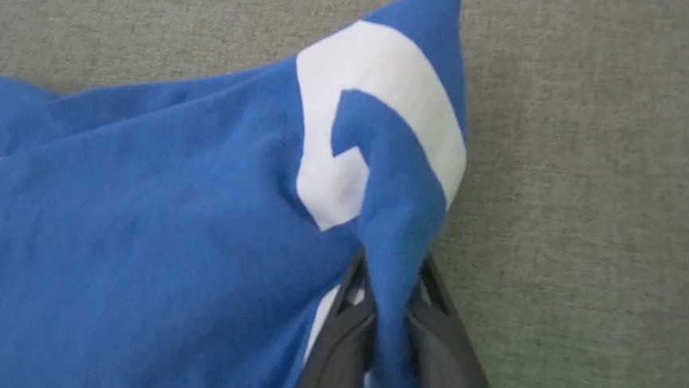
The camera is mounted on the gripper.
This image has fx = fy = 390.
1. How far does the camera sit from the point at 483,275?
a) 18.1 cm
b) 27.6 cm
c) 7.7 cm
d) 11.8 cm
d
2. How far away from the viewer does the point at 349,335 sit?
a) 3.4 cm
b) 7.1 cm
b
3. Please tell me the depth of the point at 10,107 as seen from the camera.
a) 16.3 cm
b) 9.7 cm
a
